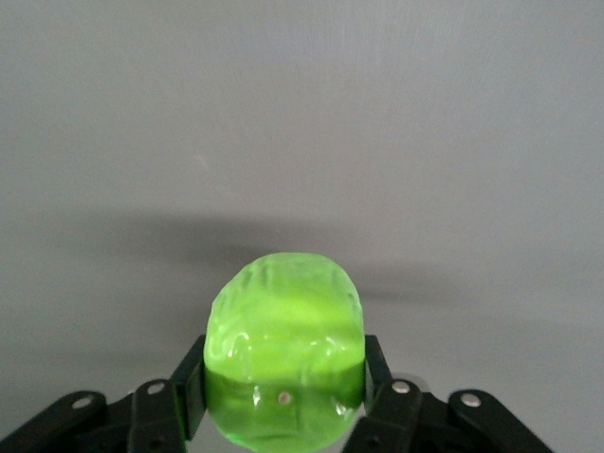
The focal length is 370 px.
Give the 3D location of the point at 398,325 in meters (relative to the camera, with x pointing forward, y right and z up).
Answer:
(0.264, 0.070, -0.072)

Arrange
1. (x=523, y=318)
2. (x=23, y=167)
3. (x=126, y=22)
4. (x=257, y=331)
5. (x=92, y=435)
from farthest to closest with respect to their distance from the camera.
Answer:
(x=523, y=318) > (x=23, y=167) > (x=126, y=22) > (x=257, y=331) > (x=92, y=435)

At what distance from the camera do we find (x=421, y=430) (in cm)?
9.7

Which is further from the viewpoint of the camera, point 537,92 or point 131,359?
point 131,359

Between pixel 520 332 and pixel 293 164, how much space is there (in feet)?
0.668

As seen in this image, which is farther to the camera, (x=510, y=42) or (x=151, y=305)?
(x=151, y=305)

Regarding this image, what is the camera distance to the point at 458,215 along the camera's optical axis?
0.797 ft

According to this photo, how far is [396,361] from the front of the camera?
0.271 meters

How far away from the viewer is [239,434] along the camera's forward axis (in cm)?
12.8

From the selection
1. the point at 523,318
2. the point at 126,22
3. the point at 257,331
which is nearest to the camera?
the point at 257,331

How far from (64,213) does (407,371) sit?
0.267 m

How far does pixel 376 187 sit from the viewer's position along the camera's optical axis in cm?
23.9

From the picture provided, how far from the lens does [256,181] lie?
0.239m

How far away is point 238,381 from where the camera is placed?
125mm

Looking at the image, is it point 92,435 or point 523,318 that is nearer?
point 92,435

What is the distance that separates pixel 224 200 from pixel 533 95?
0.205m

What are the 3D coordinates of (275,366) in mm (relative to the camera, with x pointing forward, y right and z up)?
(125, -9, -48)

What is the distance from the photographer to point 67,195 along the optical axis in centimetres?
24.3

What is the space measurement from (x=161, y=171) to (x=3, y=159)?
103mm

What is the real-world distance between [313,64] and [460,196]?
12.6cm

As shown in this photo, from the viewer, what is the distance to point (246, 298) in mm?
135

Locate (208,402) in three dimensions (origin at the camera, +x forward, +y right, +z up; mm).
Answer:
(133, -34, -64)

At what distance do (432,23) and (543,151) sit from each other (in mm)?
107
